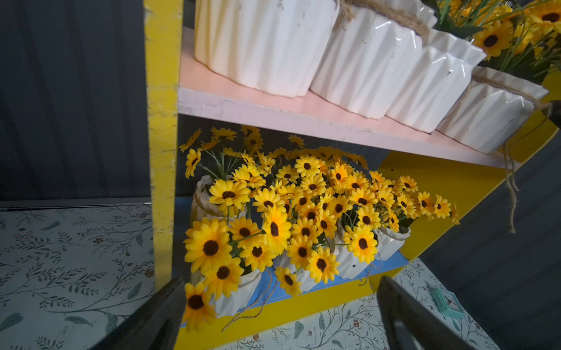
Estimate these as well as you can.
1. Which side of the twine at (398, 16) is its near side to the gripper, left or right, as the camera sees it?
left
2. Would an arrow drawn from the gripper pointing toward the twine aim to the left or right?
right
